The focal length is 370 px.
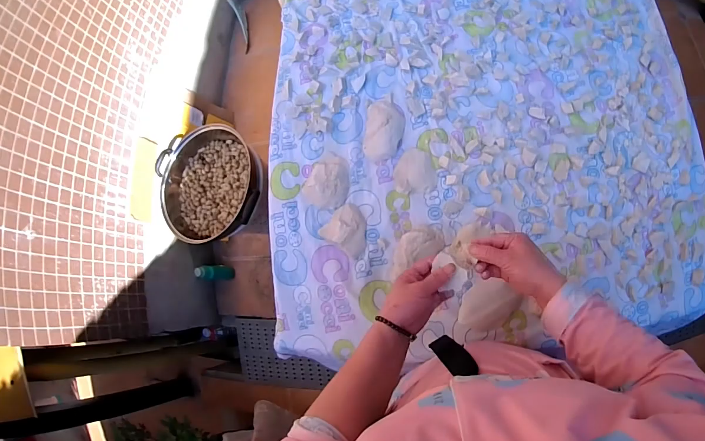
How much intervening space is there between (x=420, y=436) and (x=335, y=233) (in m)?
0.424

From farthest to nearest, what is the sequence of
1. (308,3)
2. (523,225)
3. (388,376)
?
(308,3) > (523,225) > (388,376)

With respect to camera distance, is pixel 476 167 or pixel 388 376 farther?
pixel 476 167

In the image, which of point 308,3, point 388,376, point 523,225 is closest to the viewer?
point 388,376

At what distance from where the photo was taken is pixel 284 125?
732 millimetres

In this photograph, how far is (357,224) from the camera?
64.6 centimetres

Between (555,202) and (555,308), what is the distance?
0.782ft

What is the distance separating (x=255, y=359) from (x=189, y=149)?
914 millimetres

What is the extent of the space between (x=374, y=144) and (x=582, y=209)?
394 millimetres

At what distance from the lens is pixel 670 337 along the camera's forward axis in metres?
0.930

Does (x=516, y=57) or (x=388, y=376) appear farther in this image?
(x=516, y=57)

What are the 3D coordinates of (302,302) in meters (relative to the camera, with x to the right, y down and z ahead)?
(-0.097, 0.153, 0.671)

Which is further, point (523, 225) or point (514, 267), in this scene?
point (523, 225)

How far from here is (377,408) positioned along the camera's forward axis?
1.356 ft

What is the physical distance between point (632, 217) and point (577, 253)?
0.416 ft

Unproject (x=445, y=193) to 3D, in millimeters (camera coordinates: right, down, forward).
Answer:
(160, -46, 616)

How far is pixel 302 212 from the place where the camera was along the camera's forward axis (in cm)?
69.2

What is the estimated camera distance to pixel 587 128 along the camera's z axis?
0.551m

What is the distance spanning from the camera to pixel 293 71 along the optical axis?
749mm

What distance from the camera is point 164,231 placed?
1.223m

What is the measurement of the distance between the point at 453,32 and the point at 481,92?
0.155 metres

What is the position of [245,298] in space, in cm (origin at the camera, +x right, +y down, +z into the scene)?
(-48.1, 34.5, 154.5)

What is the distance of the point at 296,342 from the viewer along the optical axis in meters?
0.670
